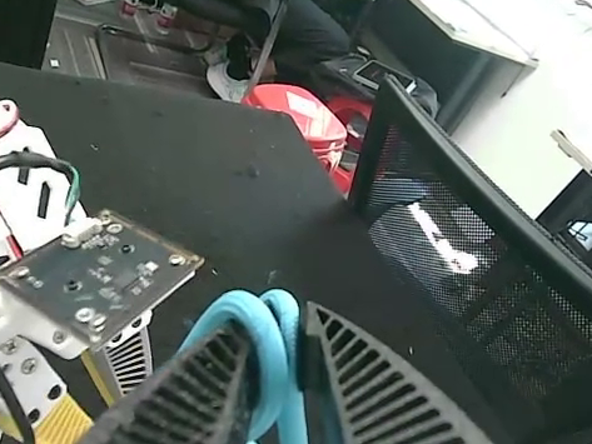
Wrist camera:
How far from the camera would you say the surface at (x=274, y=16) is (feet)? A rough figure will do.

7 ft.

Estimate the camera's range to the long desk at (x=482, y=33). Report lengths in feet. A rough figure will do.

8 ft.

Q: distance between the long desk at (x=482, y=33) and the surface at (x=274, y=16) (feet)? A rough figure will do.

3 ft.

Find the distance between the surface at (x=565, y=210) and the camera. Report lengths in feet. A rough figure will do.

5 ft.

